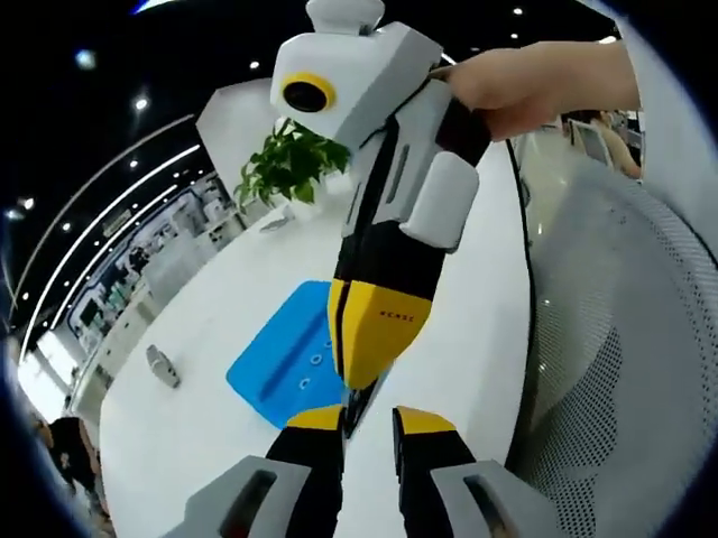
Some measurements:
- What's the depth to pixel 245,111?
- Its depth is about 2.024m.
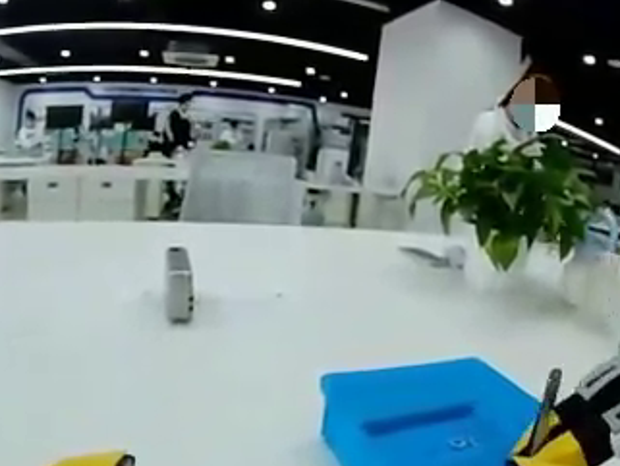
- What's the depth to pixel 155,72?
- Its depth is about 4.804m.
